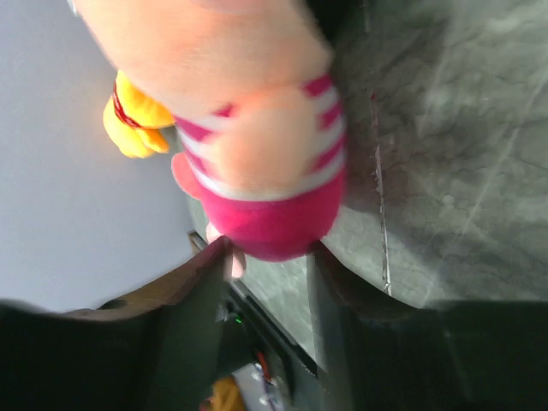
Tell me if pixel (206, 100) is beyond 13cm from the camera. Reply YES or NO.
NO.
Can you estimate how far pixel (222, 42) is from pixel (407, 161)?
The real-world distance between pixel (407, 161) and pixel (222, 42) is approximately 8.1cm.
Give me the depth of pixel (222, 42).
Looking through the camera, pixel (222, 42) is about 8.7cm away.
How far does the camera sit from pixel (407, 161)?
The z-distance from the camera to pixel (407, 161) is 12.9cm.
